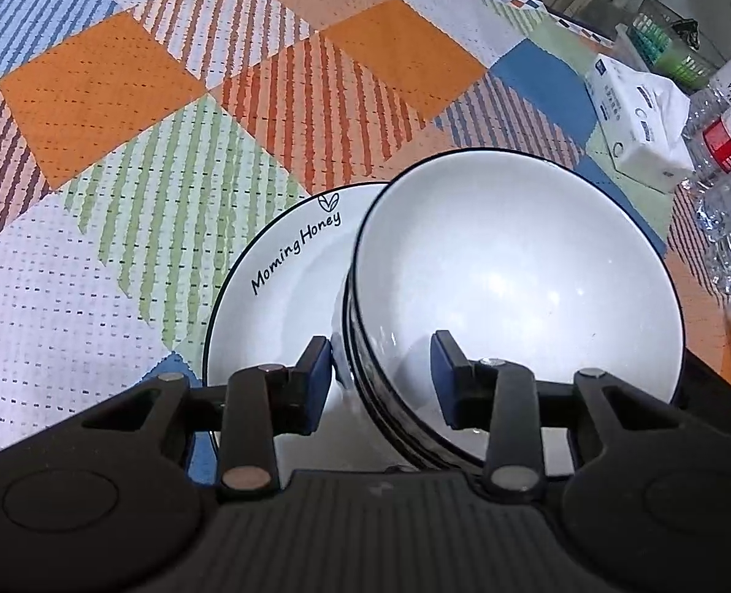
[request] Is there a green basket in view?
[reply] Yes
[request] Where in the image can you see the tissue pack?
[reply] (636, 119)
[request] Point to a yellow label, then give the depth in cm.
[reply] I don't see a yellow label.
